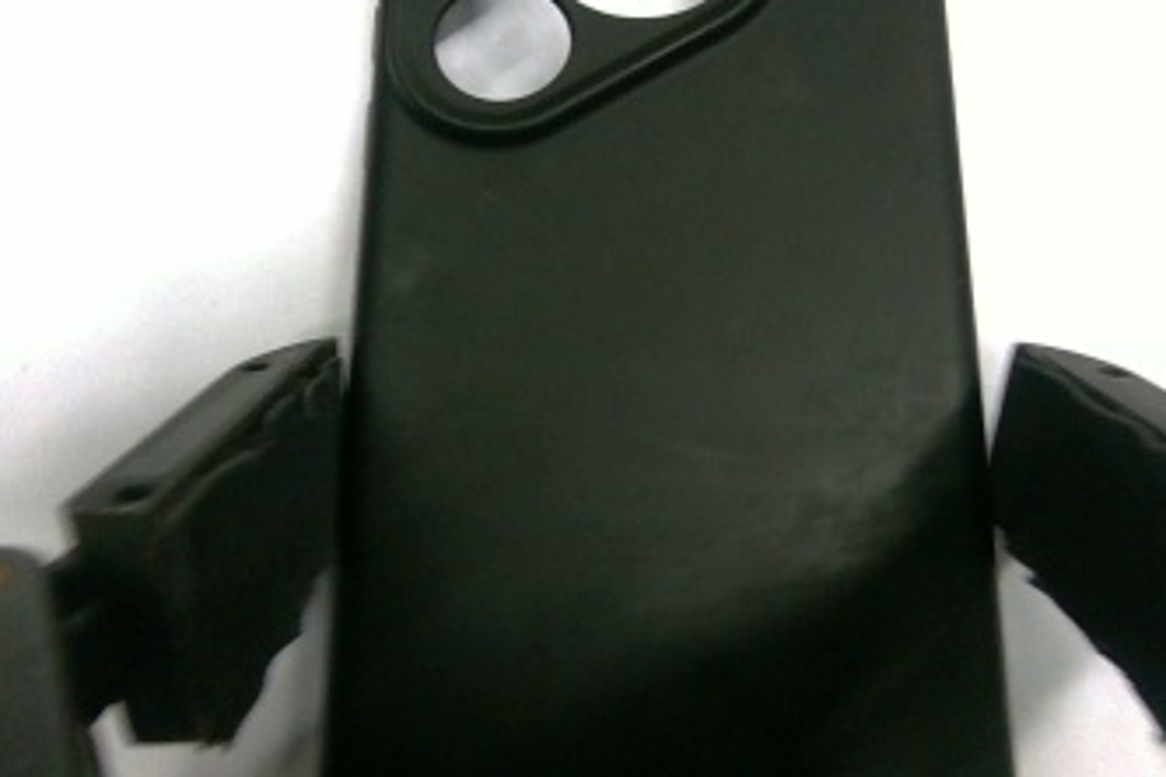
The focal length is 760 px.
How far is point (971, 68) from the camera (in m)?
0.112
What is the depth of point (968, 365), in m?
0.086
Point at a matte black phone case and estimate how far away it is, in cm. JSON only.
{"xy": [667, 589], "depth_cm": 8.4}
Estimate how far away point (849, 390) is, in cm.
8.5
